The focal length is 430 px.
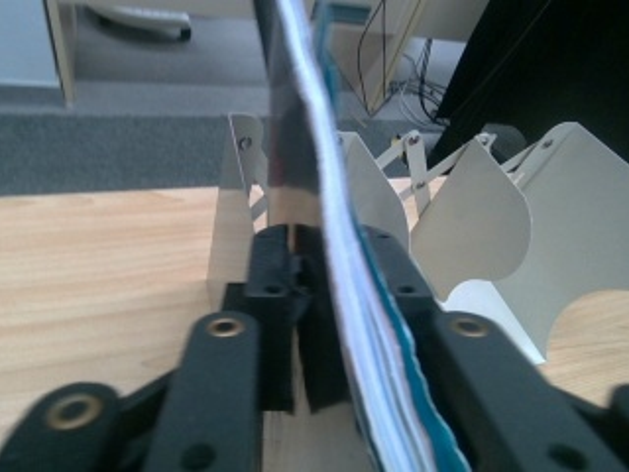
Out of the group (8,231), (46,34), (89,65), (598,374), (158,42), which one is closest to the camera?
(8,231)

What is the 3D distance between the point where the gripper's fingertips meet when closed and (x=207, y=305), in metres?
0.263

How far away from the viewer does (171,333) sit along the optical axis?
33.1 cm

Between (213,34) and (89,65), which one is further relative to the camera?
(213,34)

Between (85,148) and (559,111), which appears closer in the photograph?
(85,148)

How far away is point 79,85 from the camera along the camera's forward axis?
1479mm

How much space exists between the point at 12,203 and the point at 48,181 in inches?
37.72

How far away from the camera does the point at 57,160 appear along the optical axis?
4.046ft

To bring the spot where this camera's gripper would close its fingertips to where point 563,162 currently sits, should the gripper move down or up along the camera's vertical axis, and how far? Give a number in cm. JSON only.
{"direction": "up", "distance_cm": 7.2}

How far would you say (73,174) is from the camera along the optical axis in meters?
1.214

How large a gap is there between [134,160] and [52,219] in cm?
103.7

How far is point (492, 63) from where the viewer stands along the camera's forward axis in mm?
1472

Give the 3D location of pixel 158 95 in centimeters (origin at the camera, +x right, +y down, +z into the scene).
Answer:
(-59.5, -53.3, 156.7)

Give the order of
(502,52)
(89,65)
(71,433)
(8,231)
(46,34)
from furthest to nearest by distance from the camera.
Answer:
(89,65)
(502,52)
(46,34)
(8,231)
(71,433)

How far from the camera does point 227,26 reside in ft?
6.706

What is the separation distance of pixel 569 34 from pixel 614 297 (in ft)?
3.887

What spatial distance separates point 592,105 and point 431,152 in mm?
550

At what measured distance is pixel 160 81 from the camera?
5.333 ft

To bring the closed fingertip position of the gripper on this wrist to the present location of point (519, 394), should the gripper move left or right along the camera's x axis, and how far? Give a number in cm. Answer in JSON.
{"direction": "right", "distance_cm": 2.8}

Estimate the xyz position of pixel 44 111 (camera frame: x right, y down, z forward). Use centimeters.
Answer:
(-90.9, -42.0, 134.8)

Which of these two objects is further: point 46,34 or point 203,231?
point 46,34

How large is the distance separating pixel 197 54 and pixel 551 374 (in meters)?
1.845

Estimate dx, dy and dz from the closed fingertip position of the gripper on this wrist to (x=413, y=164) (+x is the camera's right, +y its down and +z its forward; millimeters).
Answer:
(80, -66, 241)

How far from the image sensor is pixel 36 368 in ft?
0.928

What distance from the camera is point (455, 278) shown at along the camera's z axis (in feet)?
1.268

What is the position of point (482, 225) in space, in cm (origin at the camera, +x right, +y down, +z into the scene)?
(13.2, -0.9, 35.1)

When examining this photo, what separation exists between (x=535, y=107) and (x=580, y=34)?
0.858 feet
